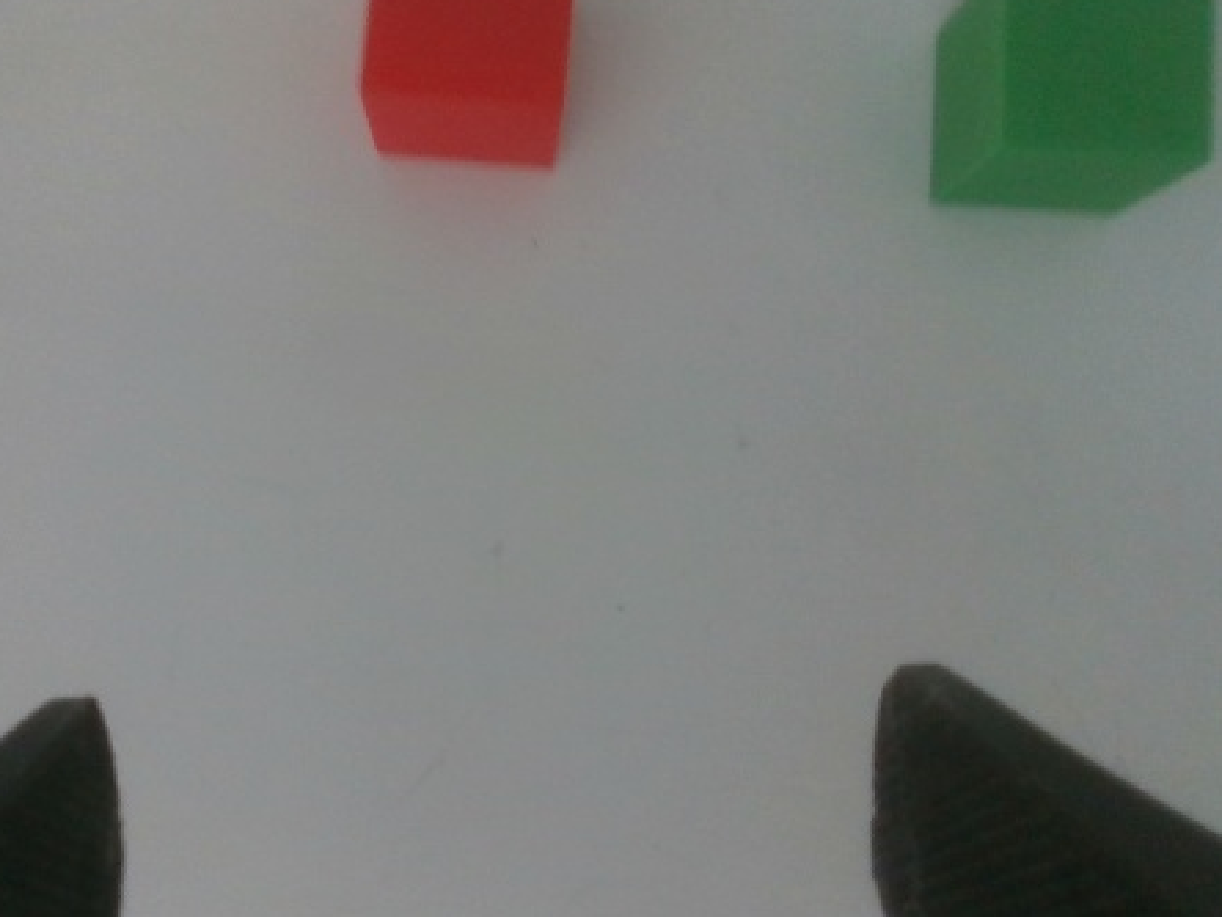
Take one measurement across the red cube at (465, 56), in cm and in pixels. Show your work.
Real size ≈ 4.7 cm
Edges: (365, 48), (568, 65)
Size in the image = √((568 − 365)² + (65 − 48)²) = 204 px
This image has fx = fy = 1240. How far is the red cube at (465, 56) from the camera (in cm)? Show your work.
Distance from the camera = focal length × real size / size in the image = 1240 × 4.7 / 204 = 28.6 cm
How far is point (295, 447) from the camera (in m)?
0.336
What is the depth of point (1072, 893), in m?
0.083
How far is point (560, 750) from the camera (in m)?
0.329
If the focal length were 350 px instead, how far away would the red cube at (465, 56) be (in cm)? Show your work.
Distance from the camera = focal length × real size / size in the image = 350 × 4.7 / 204 = 8.1 cm
